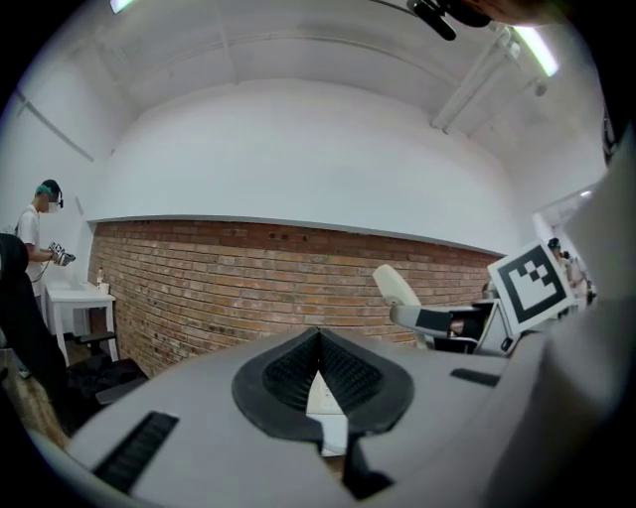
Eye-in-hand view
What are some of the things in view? people, a white table, a wall, ceiling lights, a black-and-white marker
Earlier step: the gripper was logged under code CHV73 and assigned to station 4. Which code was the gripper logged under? The gripper was logged under code CHV73.
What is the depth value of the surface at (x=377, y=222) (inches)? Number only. 31.3
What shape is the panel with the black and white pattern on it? square
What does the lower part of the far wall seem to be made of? brick
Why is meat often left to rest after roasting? Resting helps the meat hold on to its juices when it is cut.
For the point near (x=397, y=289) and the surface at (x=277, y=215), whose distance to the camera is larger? surface at (x=277, y=215)
